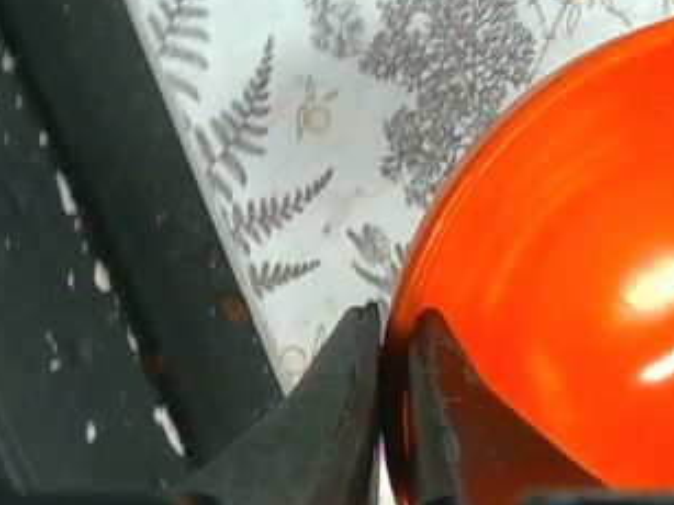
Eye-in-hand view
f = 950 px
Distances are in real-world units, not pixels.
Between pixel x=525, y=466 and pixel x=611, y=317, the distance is 9.4cm.
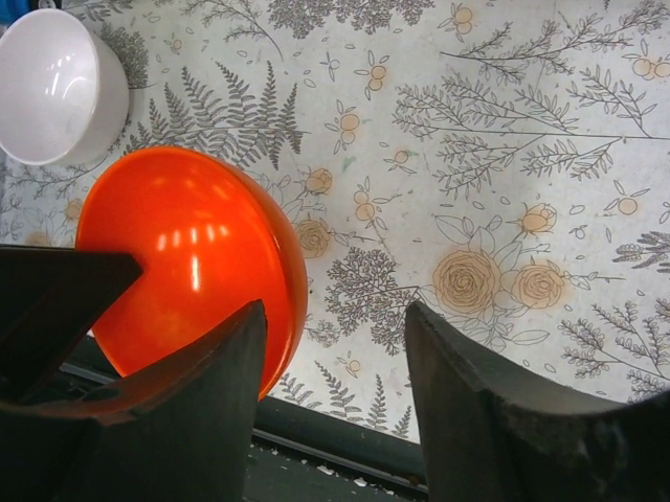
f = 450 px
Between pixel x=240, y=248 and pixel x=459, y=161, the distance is 15.1cm.
